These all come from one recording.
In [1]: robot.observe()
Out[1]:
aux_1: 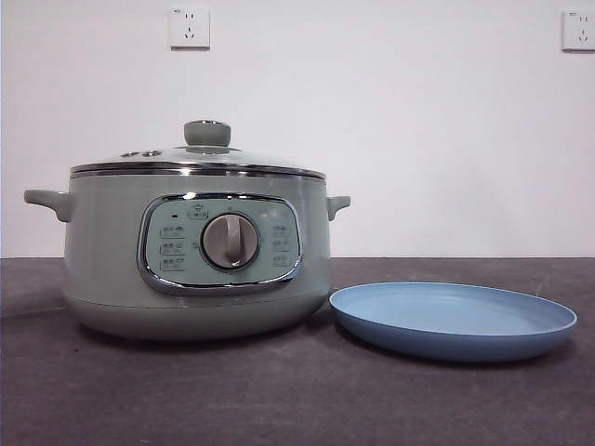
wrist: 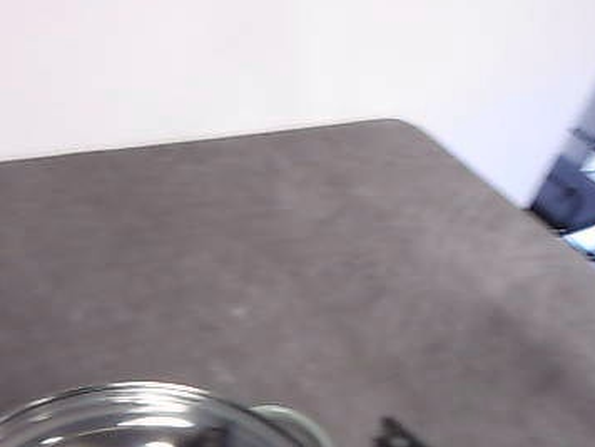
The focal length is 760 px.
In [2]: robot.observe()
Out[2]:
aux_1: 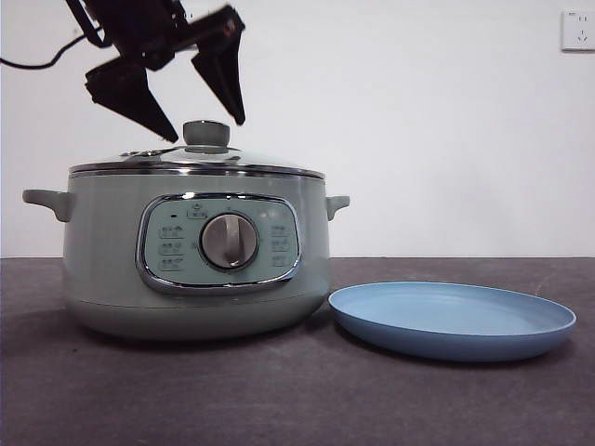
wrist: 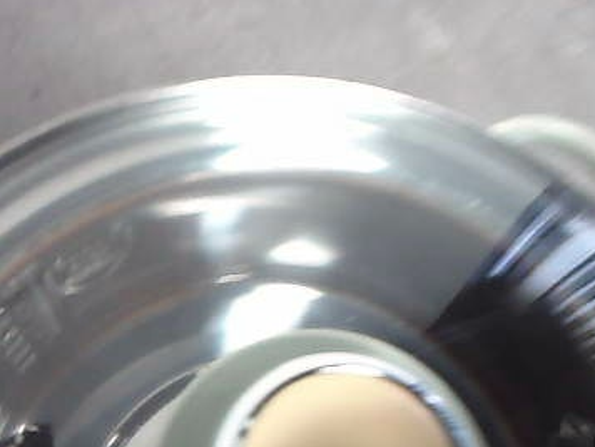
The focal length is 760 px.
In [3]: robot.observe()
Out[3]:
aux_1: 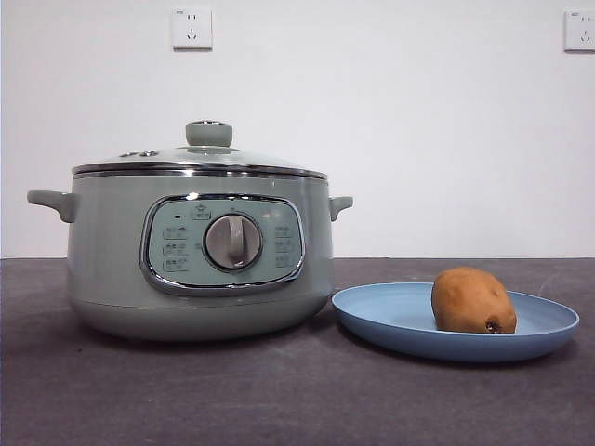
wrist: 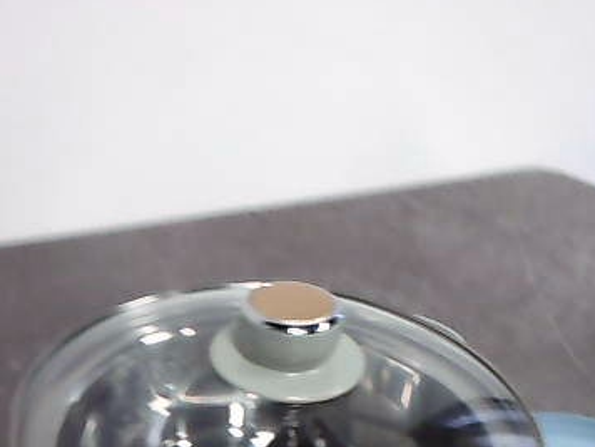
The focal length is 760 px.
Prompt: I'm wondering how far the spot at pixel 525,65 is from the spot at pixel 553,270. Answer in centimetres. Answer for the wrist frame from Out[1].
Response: 55

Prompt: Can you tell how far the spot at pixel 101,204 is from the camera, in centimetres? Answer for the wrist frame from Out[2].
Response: 21

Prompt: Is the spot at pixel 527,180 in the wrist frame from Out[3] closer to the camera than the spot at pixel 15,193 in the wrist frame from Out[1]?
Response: no

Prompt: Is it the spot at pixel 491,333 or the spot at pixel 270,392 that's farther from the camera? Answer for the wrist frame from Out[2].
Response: spot at pixel 491,333

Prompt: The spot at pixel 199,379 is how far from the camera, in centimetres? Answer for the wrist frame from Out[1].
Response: 66

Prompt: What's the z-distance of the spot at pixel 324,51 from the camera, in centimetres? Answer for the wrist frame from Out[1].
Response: 105

